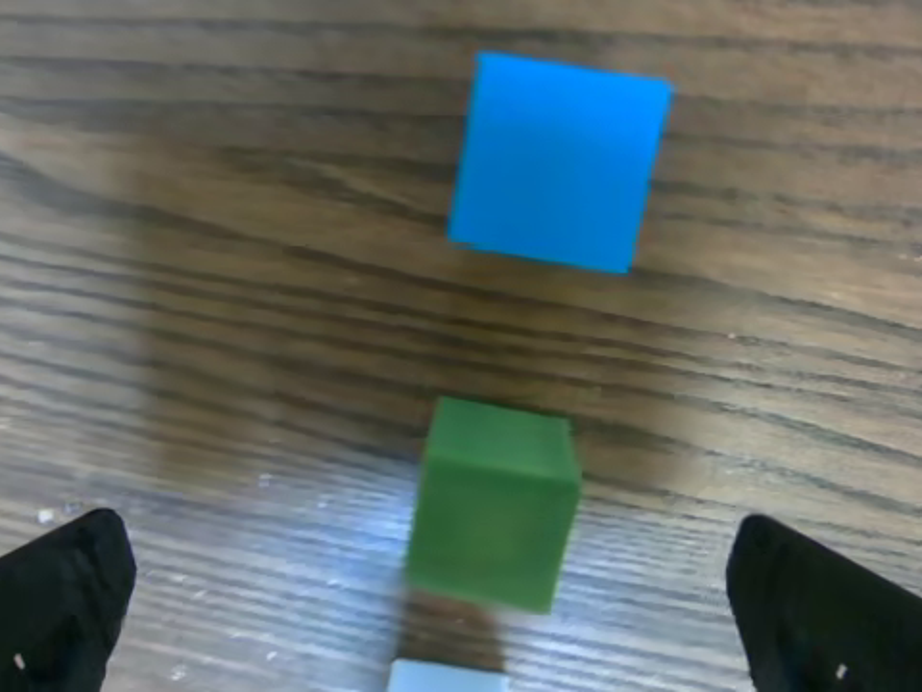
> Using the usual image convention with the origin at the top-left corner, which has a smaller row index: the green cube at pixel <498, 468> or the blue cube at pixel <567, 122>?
the blue cube
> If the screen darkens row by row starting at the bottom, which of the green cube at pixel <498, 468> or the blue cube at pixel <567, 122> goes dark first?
the green cube
